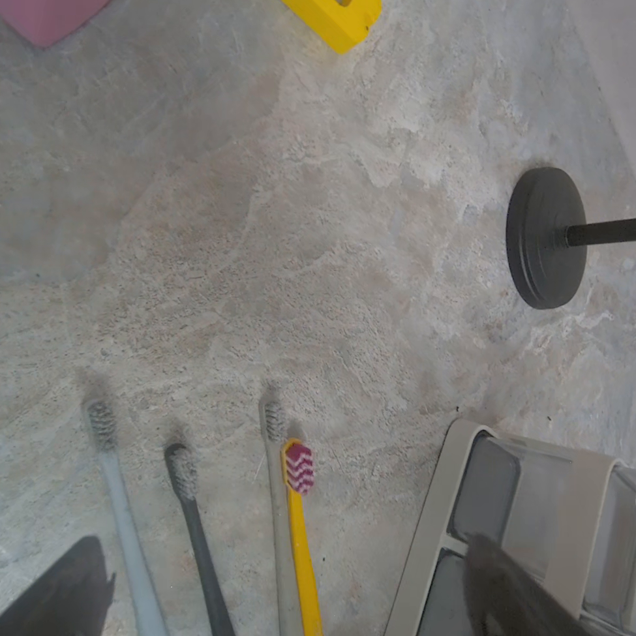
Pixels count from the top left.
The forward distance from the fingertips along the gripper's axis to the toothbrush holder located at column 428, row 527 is 12.8cm.
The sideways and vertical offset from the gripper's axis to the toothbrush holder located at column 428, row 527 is 9.1cm to the right and 16.2cm down.
